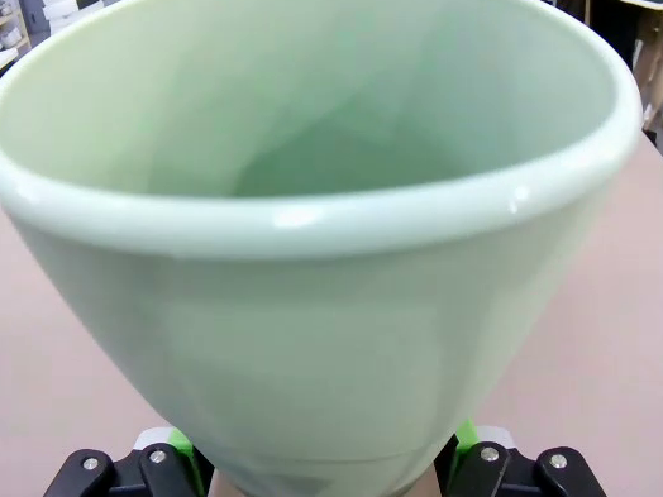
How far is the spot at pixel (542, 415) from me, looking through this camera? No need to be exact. I'd estimate 17 cm.
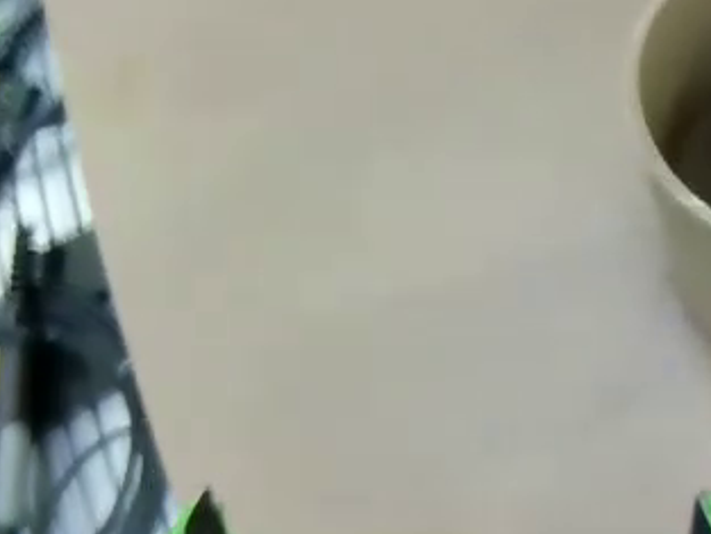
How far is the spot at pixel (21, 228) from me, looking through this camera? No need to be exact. I'd estimate 61 cm.
